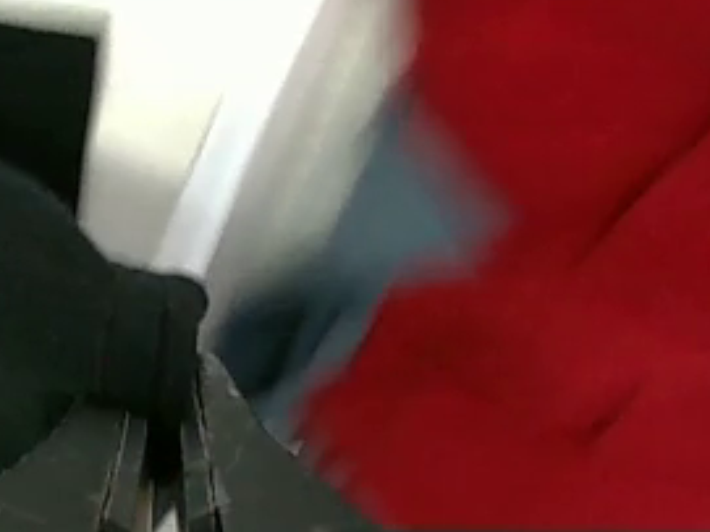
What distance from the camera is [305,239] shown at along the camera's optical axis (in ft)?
1.13

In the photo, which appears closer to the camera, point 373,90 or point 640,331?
point 640,331

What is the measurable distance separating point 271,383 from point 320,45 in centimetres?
11.3

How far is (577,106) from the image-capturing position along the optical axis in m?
0.31

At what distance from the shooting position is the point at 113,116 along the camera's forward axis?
1.119 feet

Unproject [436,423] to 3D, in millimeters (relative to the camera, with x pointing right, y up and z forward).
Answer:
(22, -44, 299)

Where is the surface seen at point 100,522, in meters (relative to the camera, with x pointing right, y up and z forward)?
(-0.021, -0.022, 0.085)

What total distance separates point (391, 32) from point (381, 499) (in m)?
0.15

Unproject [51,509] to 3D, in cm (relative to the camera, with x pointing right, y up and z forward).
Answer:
(-2.5, -2.0, 8.4)

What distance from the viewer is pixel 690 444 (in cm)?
31.3

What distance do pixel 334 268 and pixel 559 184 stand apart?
0.07 metres

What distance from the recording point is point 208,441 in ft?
0.35

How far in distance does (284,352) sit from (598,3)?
0.14 m

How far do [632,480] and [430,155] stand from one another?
4.30 inches

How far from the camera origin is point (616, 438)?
30.6cm

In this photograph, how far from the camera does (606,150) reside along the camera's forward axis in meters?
0.31

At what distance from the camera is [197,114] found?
1.150 feet

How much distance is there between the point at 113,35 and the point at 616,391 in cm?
19.0

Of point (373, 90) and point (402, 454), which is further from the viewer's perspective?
point (373, 90)

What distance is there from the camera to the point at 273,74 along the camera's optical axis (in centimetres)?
25.3
